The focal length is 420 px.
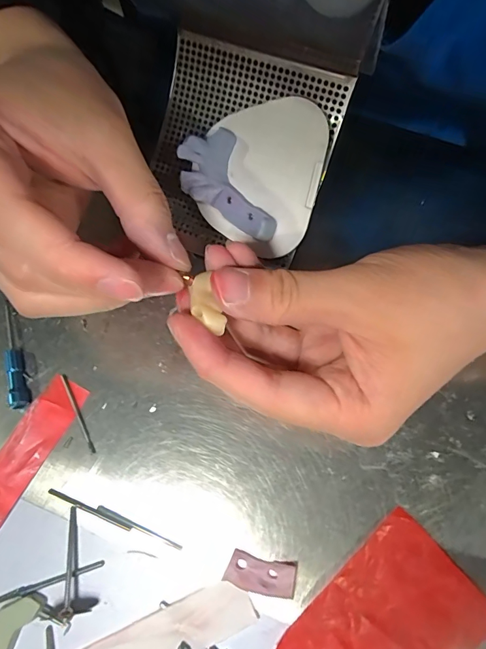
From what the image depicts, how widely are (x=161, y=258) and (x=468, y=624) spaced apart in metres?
0.202

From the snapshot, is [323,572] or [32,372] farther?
[32,372]

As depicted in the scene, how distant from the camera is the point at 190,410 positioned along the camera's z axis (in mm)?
212

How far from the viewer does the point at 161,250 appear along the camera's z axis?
0.156 metres

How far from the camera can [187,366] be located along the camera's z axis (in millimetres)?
217

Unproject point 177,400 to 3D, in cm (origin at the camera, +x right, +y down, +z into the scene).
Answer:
(-3.4, 3.9, 21.3)

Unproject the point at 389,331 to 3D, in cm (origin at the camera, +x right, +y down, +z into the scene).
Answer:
(5.5, 0.3, 15.5)

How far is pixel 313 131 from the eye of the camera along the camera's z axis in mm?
212

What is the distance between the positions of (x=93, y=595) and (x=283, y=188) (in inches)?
8.46

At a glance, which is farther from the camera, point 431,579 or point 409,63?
point 409,63

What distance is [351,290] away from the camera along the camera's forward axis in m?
0.154

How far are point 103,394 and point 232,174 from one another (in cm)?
13.5

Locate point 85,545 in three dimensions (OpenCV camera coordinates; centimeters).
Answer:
(-7.3, 10.2, 19.2)

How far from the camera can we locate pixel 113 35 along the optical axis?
22.9 cm

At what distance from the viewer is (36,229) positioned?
12.5cm

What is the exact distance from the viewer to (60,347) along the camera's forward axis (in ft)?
0.731

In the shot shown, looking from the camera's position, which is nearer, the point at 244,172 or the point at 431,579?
the point at 431,579

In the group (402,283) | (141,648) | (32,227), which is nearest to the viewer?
(32,227)

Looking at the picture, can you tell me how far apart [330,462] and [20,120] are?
0.631 ft

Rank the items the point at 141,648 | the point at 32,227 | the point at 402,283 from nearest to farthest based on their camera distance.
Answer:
the point at 32,227 → the point at 402,283 → the point at 141,648

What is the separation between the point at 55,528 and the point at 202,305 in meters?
0.131

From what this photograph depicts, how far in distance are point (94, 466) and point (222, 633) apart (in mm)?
93

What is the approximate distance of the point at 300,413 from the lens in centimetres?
15.7
